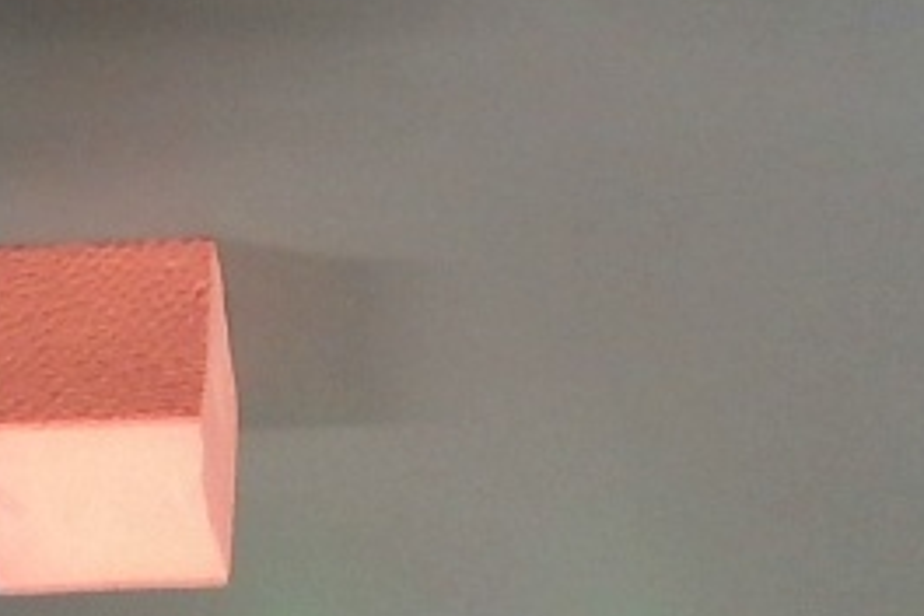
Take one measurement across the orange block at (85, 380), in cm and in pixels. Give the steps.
Actual size ≈ 8.5 cm
Endpoints: (80, 242), (94, 589)
Size in pixels = sqrt((94 - 80)^2 + (589 - 242)^2) = 347 px
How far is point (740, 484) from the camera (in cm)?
40.0
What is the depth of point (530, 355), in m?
0.365
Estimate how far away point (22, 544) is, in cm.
32.4
